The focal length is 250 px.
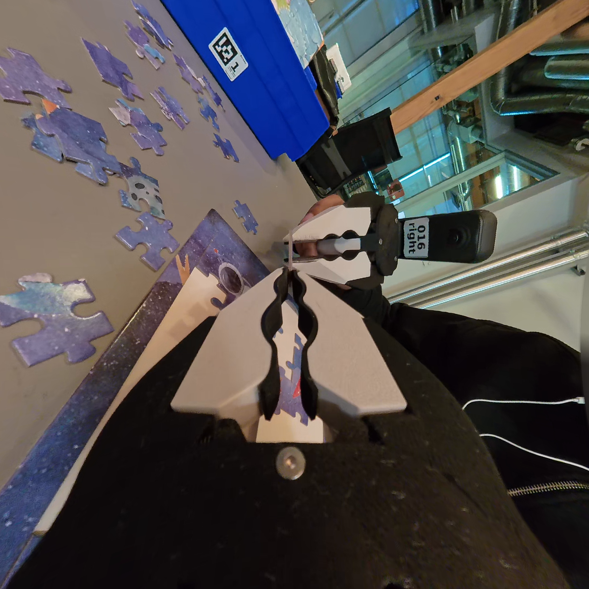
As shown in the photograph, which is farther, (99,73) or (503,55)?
(503,55)

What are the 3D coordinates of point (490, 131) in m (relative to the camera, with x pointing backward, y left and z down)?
(-3.460, -2.747, -2.283)

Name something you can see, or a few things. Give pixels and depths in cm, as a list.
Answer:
- blue bin (229, 54): 30.4 cm

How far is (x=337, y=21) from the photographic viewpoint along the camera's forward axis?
16.122 ft

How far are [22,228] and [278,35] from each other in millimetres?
344

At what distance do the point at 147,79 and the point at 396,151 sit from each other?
1871mm

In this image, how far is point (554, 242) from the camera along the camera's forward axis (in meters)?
2.44

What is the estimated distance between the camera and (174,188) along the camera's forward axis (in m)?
0.18

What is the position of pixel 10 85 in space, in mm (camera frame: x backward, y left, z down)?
(-115, 132, -97)

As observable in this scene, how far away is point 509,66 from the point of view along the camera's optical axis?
9.074ft

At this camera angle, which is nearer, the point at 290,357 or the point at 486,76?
the point at 290,357

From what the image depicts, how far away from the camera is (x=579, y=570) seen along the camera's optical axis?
7.97 inches

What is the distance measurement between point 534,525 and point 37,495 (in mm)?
369

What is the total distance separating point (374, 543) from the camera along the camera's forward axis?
40 mm

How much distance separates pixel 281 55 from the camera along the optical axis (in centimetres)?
30.1

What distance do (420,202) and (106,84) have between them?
430.4 cm

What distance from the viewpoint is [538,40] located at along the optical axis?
1.92 meters

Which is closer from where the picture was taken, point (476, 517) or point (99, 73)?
point (476, 517)
